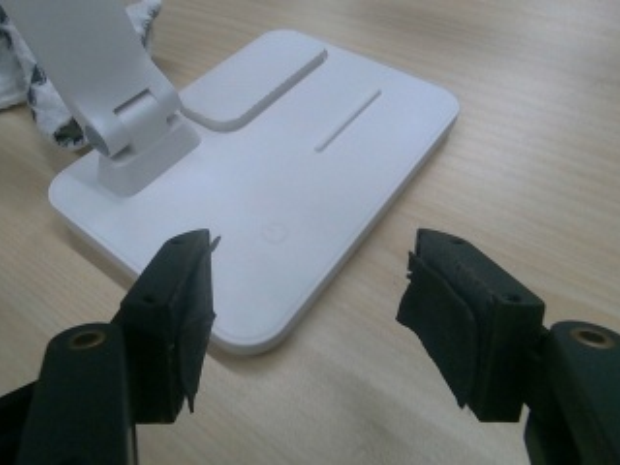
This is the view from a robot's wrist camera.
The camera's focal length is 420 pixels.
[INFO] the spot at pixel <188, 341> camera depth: 0.074 meters
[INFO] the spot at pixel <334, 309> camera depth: 0.158 meters
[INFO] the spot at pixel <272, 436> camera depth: 0.131 meters
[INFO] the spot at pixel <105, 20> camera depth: 0.147 meters
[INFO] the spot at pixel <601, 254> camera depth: 0.176 meters
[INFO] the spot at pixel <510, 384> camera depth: 0.073 meters
